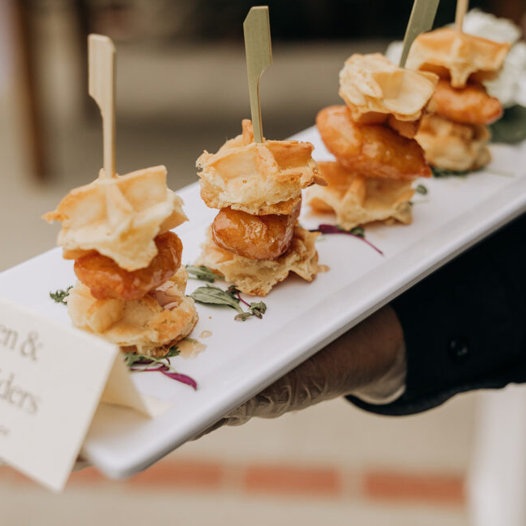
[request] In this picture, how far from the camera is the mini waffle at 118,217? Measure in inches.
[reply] 16.6
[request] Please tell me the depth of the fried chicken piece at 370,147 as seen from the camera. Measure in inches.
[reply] 20.9
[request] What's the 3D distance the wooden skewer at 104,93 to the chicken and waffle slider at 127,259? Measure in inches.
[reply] 2.4
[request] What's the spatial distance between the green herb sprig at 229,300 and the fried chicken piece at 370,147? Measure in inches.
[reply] 4.2
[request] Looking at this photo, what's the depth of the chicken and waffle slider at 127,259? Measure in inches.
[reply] 16.7
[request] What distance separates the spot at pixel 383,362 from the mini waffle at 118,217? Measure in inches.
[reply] 6.2
